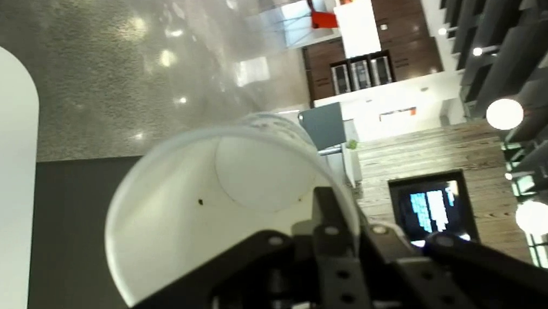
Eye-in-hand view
Camera distance of the point at (250, 53)?
About 3.93 metres.
What's the spatial distance between the point at (392, 169) and the point at (538, 254)?
About 1.78 metres.
please estimate depth for the point at (195, 105)
About 2.51 metres.
What's the depth to the point at (535, 18)?
About 3.37 metres.
In this photo, does the point at (538, 254) lie less than 6 metres from the point the shot was taken from?
Yes.
Let me know the depth of the point at (114, 259).
About 0.16 metres.
Tell me how far it is between the point at (526, 256) and the point at (250, 53).
About 3.57 metres.
